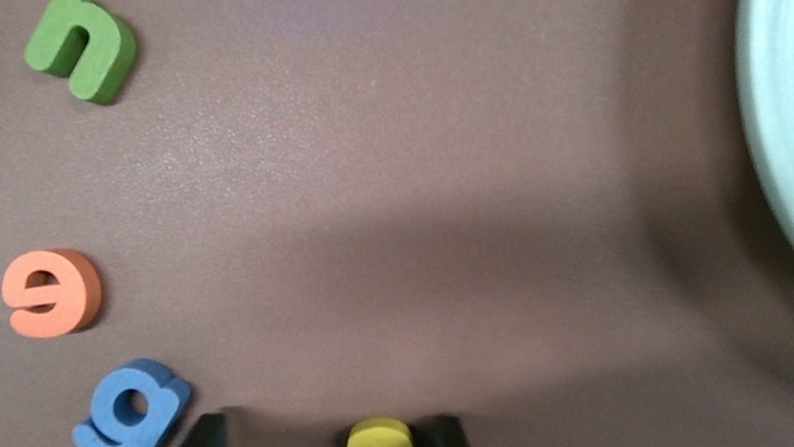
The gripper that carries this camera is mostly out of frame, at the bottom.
(1) fingertips to the mint green plate at (765,14), full move in tool frame pls
Measure in m. Roughly is fine. Format: JSON Use signs: + is left and up and forward.
Solution: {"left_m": -0.10, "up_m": 0.12, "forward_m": -0.04}
